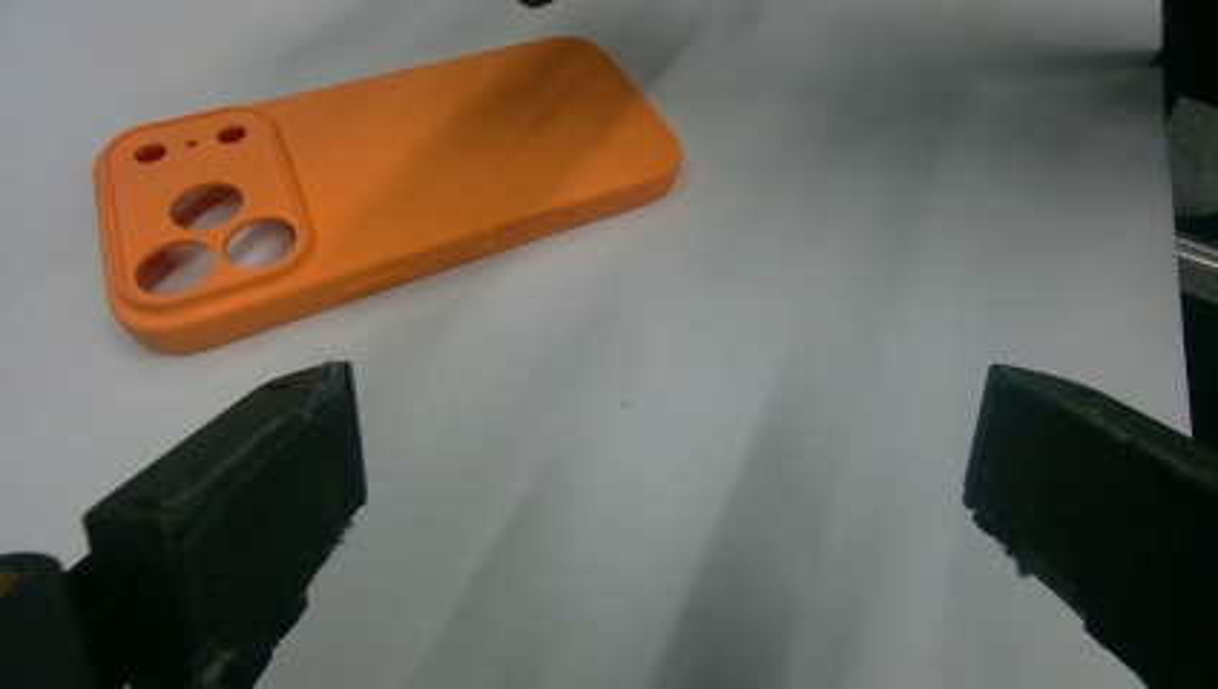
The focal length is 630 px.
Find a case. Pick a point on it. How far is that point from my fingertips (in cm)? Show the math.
Where the fingertips would meet: at (662, 386), depth: about 11.4 cm
Case: at (389, 179), depth: about 17.0 cm
Ahead = object depth - fingertip depth = 17.0 - 11.4 = 5.6 cm
Right of the fingertips: about -7.0 cm
Down from the fingertips: about -5.3 cm
Straight-line distance = sqrt(ahead^2 + right^2 + down^2) = sqrt(5.6^2 + (-7.0)^2 + (-5.3)^2) = 10.4 cm
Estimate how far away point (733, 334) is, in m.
0.164
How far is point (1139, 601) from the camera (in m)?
0.064
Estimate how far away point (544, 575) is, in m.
0.128
